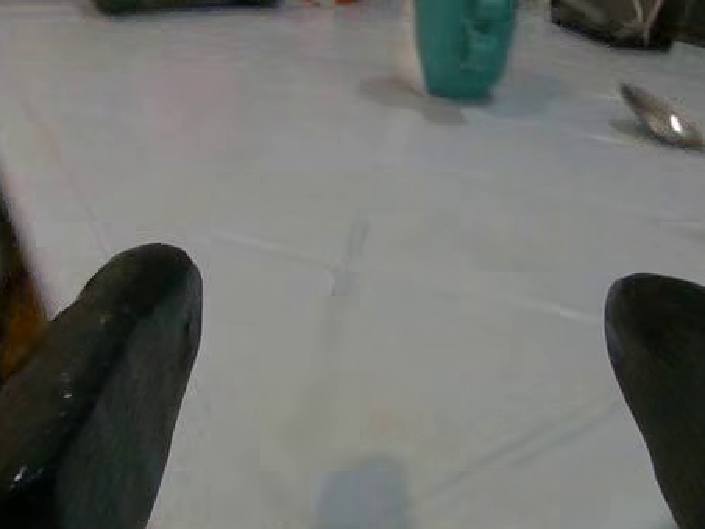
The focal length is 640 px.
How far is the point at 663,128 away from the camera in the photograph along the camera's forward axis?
0.390 m

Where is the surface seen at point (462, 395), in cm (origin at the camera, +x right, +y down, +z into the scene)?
(3.3, 3.9, 18.8)

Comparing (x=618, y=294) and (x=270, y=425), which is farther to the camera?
(x=270, y=425)

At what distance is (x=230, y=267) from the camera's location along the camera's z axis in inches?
9.38

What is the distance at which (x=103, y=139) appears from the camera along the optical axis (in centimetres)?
34.2

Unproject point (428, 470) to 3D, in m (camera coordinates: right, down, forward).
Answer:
(0.019, 0.052, 0.162)

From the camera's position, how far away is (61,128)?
0.356 meters

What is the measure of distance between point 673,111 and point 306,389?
32.8 centimetres

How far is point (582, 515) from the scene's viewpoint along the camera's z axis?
0.153 m

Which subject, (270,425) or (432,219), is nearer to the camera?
(270,425)

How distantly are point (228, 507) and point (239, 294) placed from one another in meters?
0.090

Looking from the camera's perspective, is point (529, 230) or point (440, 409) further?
point (529, 230)

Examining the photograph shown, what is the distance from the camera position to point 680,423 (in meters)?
0.079

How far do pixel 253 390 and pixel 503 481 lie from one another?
0.072m

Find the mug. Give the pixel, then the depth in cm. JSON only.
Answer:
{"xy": [468, 16], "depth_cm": 37.7}

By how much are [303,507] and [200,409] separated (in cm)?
4.3

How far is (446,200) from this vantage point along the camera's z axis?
0.984 ft

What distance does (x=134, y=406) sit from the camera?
0.239ft
